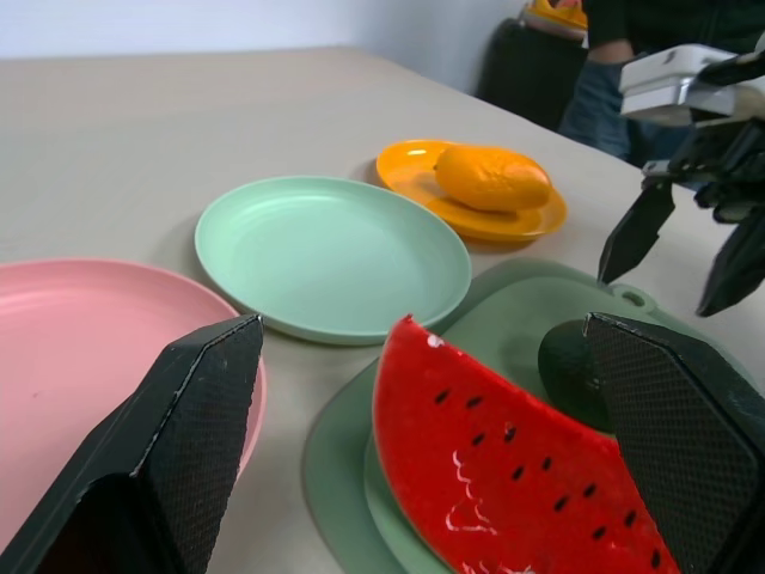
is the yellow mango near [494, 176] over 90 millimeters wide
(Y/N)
N
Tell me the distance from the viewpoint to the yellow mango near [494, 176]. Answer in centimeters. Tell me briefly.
The range from the camera to the yellow mango near [494, 176] is 42.1 centimeters.
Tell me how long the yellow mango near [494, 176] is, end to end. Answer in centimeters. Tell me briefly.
Lengthwise, the yellow mango near [494, 176] comes in at around 11.0 centimeters.
